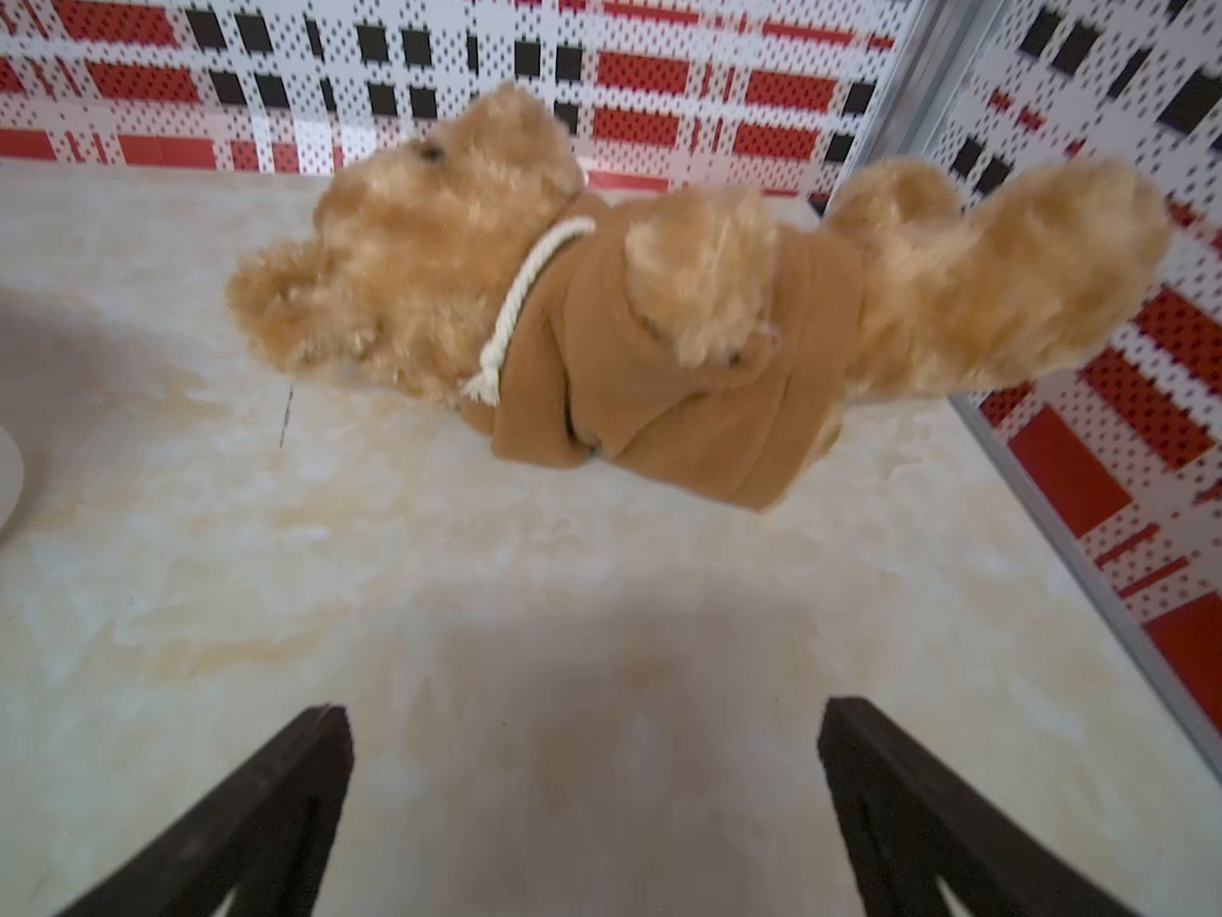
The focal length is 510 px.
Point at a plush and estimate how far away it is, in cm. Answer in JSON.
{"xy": [669, 335], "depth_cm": 12.3}
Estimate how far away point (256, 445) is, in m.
0.234
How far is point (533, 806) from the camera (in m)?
0.160
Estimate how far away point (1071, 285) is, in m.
0.166
